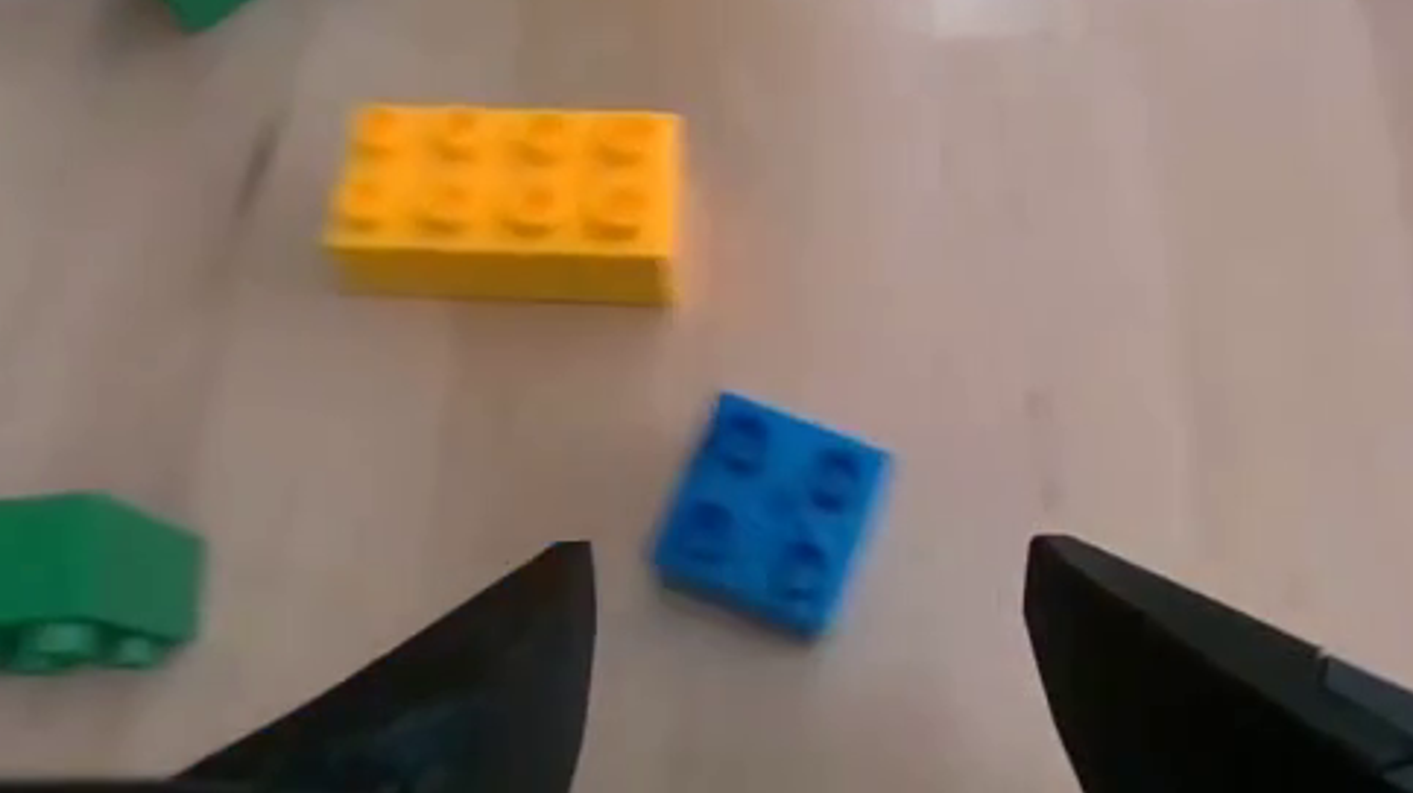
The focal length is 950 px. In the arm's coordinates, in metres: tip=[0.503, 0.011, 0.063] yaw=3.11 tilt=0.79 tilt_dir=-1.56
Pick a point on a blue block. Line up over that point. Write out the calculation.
Blue block: pixel (773, 504)
Going straight down, the gripper lands at: (794, 684)
Error right in the picture: about -0.003 m
Error up in the picture: about 0.025 m
Picture right, in the arm's axes = (cos(yaw), sin(yaw)) = (cos(3.11), sin(3.11)) = (-1.000, 0.032)
Picture up, in the arm's axes = (-sin(yaw), cos(yaw)) = (-0.032, -1.000)
Move = error right * picture right + error up * picture up = -0.003 * (-1.000, 0.032) + 0.025 * (-0.032, -1.000) = (0.002, -0.025) m
Target = tip + move = (0.503, 0.011) + (0.002, -0.025) = (0.505, -0.014) m
Distance to move = sqrt(0.002^2 + (-0.025)^2) = 0.025 m
Already lined up (within 0.02 m)? 0.025 >= 0.02, so no
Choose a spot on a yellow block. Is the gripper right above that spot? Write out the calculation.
Yellow block: pixel (501, 203)
Going straight down, the gripper lands at: (794, 684)
Error right in the picture: about -0.052 m
Error up in the picture: about 0.081 m
Picture right, in the arm's axes = (cos(yaw), sin(yaw)) = (cos(3.11), sin(3.11)) = (-1.000, 0.032)
Picture up, in the arm's axes = (-sin(yaw), cos(yaw)) = (-0.032, -1.000)
Move = error right * picture right + error up * picture up = -0.052 * (-1.000, 0.032) + 0.081 * (-0.032, -1.000) = (0.049, -0.083) m
Target = tip + move = (0.503, 0.011) + (0.049, -0.083) = (0.552, -0.072) m
Distance to move = sqrt(0.049^2 + (-0.083)^2) = 0.096 m
Lined up (within 0.02 m)? 0.096 >= 0.02, so no
